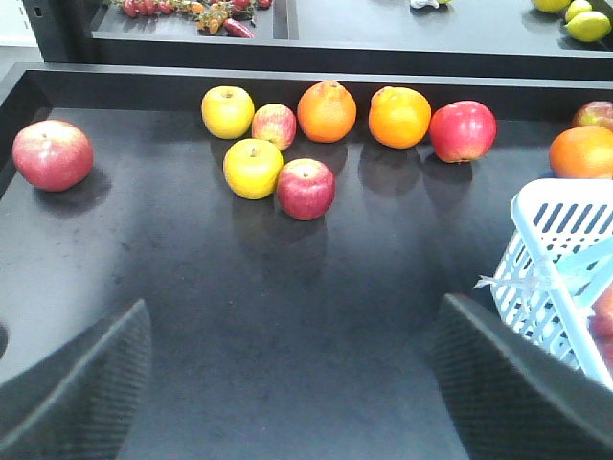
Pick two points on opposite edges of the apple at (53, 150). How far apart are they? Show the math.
Actual size ≈ 9.1 cm
Endpoints: (53, 120), (53, 191)
Size in the image = 191 − 120 = 71 px
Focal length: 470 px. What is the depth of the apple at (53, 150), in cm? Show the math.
Distance from the camera = focal length × actual size / size in the image = 470 × 9.1 / 71 = 60.2 cm
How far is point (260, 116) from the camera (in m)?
0.70
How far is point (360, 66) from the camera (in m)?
0.85
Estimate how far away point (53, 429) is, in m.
0.07
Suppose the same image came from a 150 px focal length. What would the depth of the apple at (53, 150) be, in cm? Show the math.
Distance from the camera = focal length × actual size / size in the image = 150 × 9.1 / 71 = 19.2 cm
